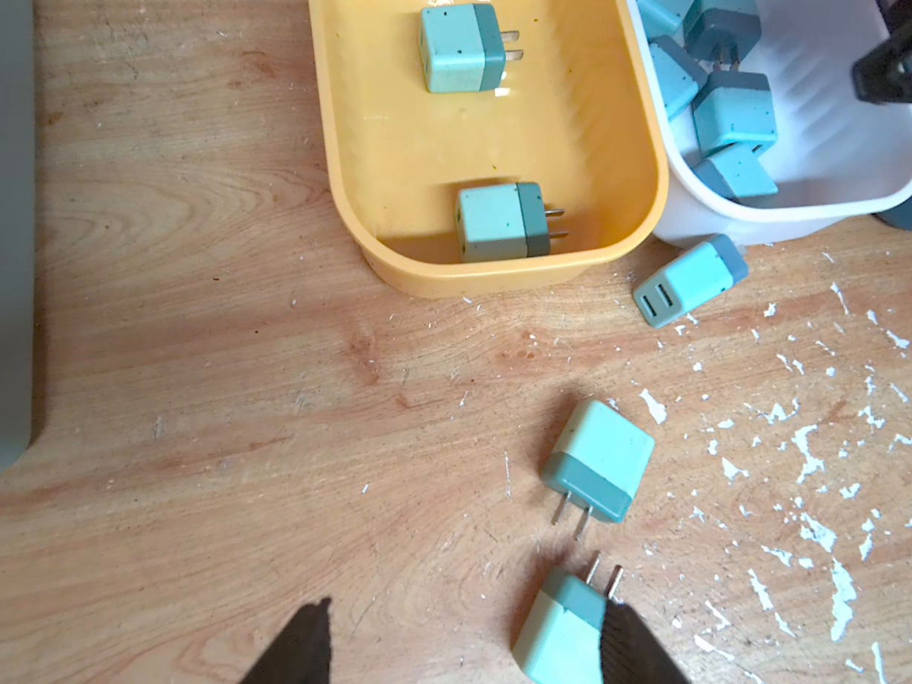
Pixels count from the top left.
Could you tell me how far to the left or right the white tray at (832, 145) is from the fingers? Roughly is fine.
=> Right: 242 millimeters
What distance along the pointing axis separates the jaws from the white tray at (832, 145)? Roughly is fine.
=> 281 millimeters
Looking at the wrist camera feed, what's the up/down separation between the white tray at (832, 145) and the gripper's pointing line? Roughly is fine.
=> Up: 50 millimeters
